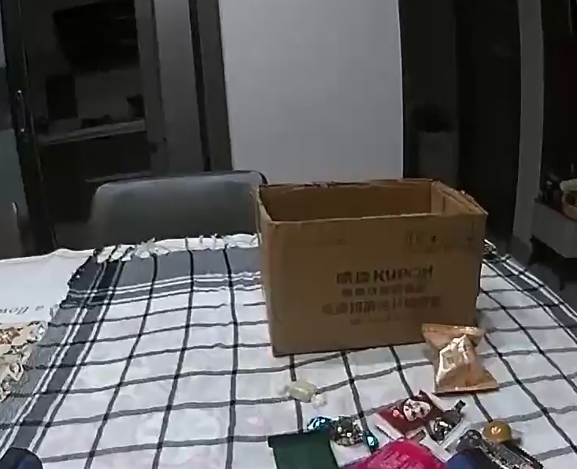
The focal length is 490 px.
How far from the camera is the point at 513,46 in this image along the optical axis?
102.24 inches

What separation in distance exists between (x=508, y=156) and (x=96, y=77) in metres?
2.987

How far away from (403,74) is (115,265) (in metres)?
1.190

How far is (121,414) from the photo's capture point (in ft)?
1.339

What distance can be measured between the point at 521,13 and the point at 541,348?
104.75 inches

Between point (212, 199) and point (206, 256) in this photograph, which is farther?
point (212, 199)

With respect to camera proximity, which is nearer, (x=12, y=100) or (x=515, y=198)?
(x=12, y=100)

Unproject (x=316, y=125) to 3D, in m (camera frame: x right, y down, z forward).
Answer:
(0.094, -0.363, 1.588)

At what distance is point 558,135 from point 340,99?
5.176 feet

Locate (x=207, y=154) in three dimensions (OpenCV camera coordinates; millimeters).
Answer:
(-270, -274, 1621)

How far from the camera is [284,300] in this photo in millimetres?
474

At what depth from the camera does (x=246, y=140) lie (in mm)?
1585

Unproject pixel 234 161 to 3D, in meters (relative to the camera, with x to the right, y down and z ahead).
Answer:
(-0.178, -0.247, 1.605)

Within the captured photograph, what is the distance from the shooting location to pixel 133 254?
0.824 m

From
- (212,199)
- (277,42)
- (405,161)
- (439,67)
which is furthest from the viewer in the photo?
(439,67)

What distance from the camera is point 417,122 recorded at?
3724 millimetres

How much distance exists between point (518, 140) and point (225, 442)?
2.878m

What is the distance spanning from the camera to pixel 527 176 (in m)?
2.628

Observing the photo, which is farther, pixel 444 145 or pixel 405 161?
pixel 444 145

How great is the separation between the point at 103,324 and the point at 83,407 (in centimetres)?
17.8

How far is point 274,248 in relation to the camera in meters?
0.455

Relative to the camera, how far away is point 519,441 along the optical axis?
35.3 cm

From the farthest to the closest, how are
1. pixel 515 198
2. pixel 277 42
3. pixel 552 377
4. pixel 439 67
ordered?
pixel 439 67
pixel 515 198
pixel 277 42
pixel 552 377
